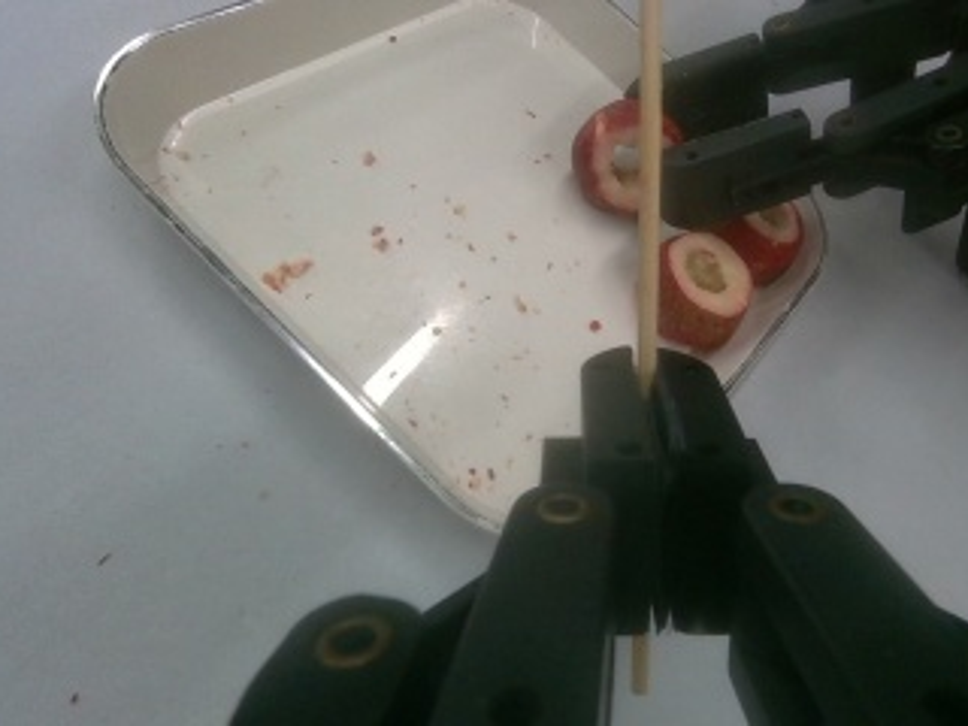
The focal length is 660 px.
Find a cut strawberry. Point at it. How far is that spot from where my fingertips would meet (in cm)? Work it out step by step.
Where the fingertips would meet: pixel (633, 406), depth ≈ 11.4 cm
Cut strawberry: pixel (703, 276), depth ≈ 17.9 cm
Forward = object depth - fingertip depth = 17.9 - 11.4 = 6.5 cm
Right of the fingertips ≈ 2.4 cm
Down from the fingertips ≈ -3.1 cm
Straight-line distance = √(forward² + right² + down²) = √(6.5² + 2.4² + (-3.1)²) = 7.6 cm
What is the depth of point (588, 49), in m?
0.218
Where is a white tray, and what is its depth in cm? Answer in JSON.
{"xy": [340, 134], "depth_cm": 17.2}
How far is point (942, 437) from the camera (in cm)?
20.8
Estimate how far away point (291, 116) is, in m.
0.169
